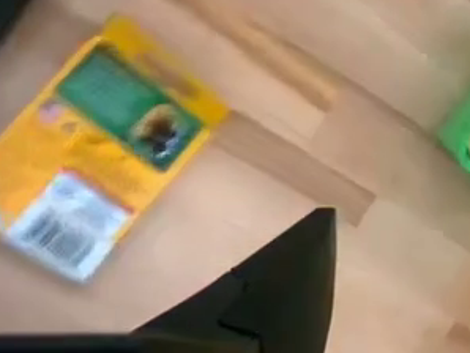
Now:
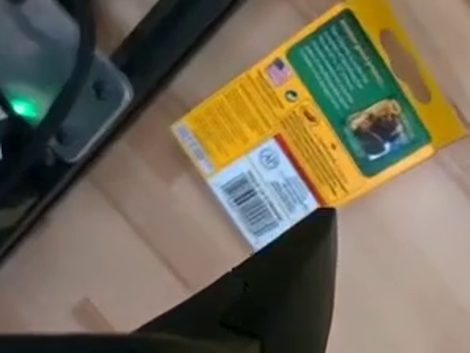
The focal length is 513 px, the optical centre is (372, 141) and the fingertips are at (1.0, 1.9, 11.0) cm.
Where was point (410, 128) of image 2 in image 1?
[184, 121]
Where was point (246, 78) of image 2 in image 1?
[17, 125]
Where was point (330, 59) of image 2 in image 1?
[98, 85]
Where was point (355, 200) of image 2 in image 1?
[159, 197]
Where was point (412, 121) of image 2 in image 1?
[184, 116]
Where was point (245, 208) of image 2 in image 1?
[55, 244]
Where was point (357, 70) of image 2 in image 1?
[126, 89]
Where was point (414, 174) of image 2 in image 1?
[198, 157]
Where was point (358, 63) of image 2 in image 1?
[126, 83]
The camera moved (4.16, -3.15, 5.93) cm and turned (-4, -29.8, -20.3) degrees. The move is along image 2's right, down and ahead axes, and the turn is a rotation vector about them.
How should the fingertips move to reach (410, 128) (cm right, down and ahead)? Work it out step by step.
In image 1: (184, 121)
Lens distortion: small
With the camera's turn undone = (184, 121) rotated by (4, 29.8, 20.3) degrees = (478, 71)
Parallax in x = 478 − 410 = 68 px
Pixels from centre = 478 − 372 = 106 px
Depth = (focal length × move right − pixels from centre × move ahead) / parallax = (513 × 4.16 − 106 × 5.93) / 68 = (2134.08 − 628.58) / 68 = 1505.5 / 68 = 22.1 cm
Right of the camera = (x − centre x) × depth / focal length = (410 − 372) × 22.1 / 513 = 1.6 cm
Down from the camera = (y − centre y) × depth / focal length = (128 − 141) × 22.1 / 513 = -0.6 cm
Offset = (right, down, depth) − fingertips = (1.6, -0.6, 22.1) − (1.0, 1.9, 11.0) = (0.6, -2.5, 11.1) cm
Between the fingers? no
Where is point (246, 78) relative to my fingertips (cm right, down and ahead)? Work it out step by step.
In image 1: (17, 125)
Lens distortion: small
With the camera's turn undone = (17, 125) rotated by (4, 29.8, 20.3) degrees = (350, 35)
Parallax in x = 350 − 246 = 104 px
Pixels from centre = 350 − 372 = -22 px
Depth = (focal length × move right − pixels from centre × move ahead) / parallax = (513 × 4.16 − (-22) × 5.93) / 104 = (2134.08 − (-130.46)) / 104 = 2264.54 / 104 = 21.8 cm
Right of the camera = (x − centre x) × depth / focal length = (246 − 372) × 21.8 / 513 = -5.4 cm
Down from the camera = (y − centre y) × depth / focal length = (78 − 141) × 21.8 / 513 = -2.7 cm
Offset = (right, down, depth) − fingertips = (-5.4, -2.7, 21.8) − (1.0, 1.9, 11.0) = (-6.4, -4.6, 10.8) cm
Between the fingers? no
